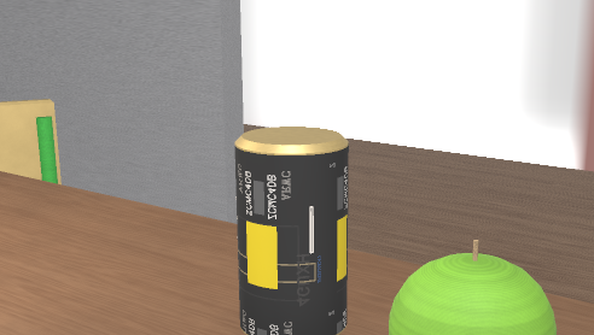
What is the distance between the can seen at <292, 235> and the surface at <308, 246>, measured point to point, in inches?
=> Estimated: 0.4 inches.
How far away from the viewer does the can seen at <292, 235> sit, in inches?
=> Looks like 17.7 inches.
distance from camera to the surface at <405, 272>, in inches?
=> The depth is 23.3 inches.
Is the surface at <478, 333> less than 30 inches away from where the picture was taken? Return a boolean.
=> True
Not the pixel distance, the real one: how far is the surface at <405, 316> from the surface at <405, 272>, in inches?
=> Somewhere around 8.4 inches.
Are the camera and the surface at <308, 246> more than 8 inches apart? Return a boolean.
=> True
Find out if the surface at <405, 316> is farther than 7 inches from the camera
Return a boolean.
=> True
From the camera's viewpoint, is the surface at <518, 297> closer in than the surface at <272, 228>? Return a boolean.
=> True
